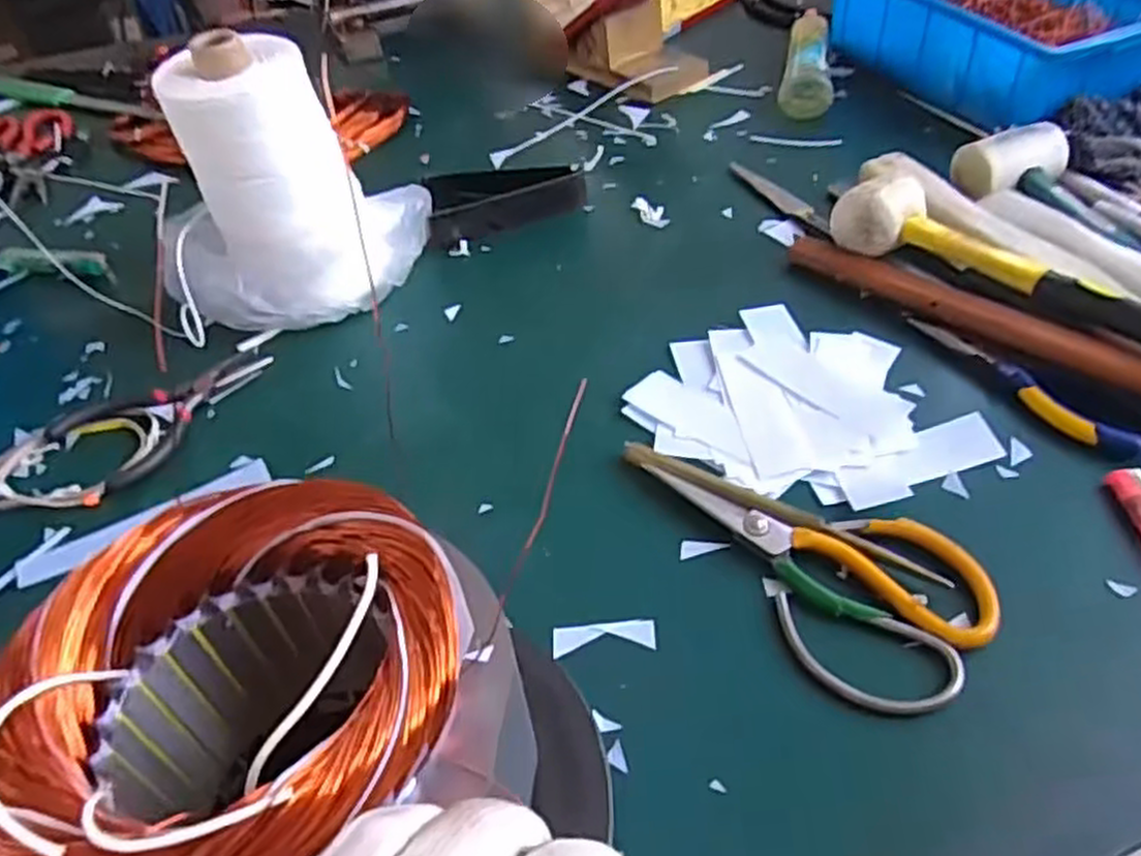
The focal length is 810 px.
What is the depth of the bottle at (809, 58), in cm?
79.0
